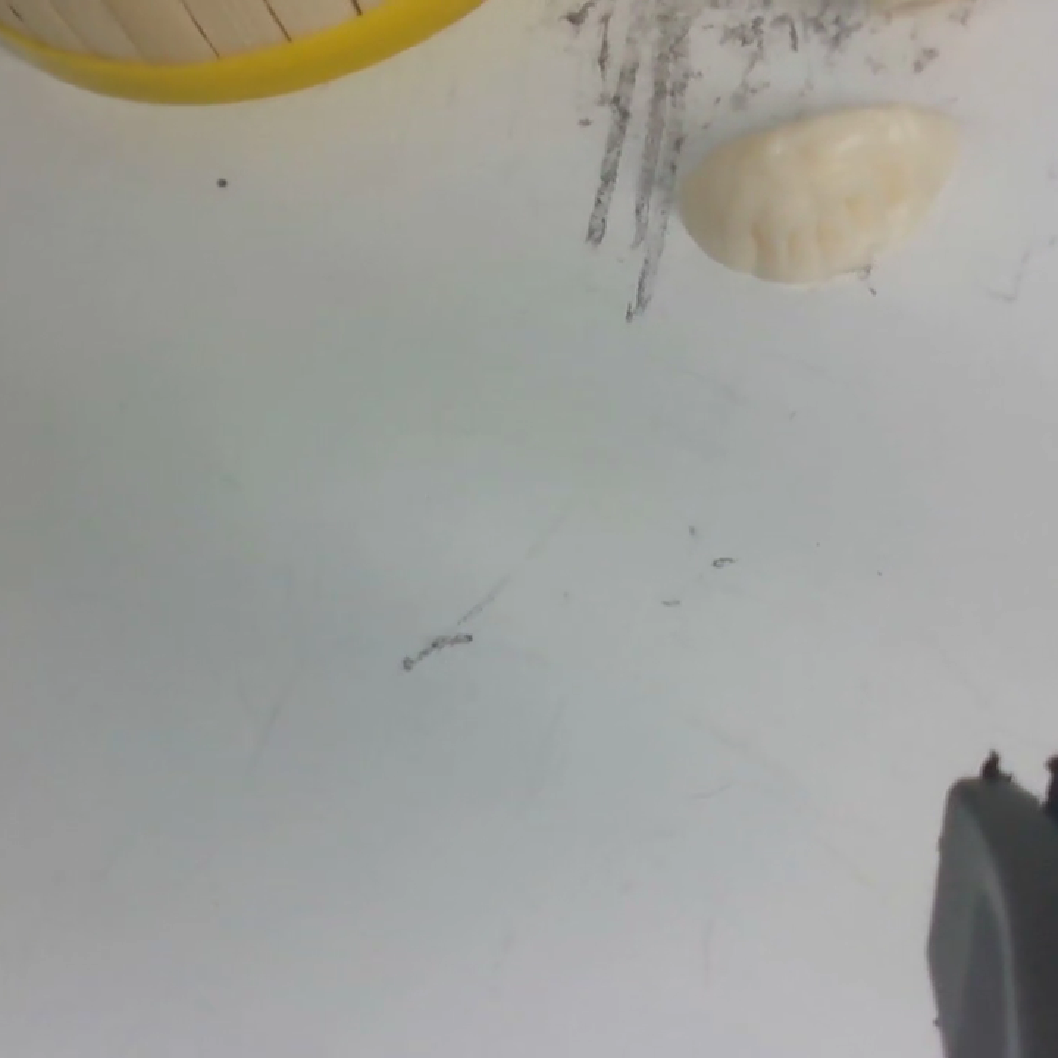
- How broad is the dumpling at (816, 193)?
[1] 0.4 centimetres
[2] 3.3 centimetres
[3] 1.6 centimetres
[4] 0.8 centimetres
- 2
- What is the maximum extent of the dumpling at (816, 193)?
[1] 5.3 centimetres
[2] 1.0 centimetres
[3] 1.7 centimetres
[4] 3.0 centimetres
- 1
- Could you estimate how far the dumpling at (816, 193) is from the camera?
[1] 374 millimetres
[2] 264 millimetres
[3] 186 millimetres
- 2
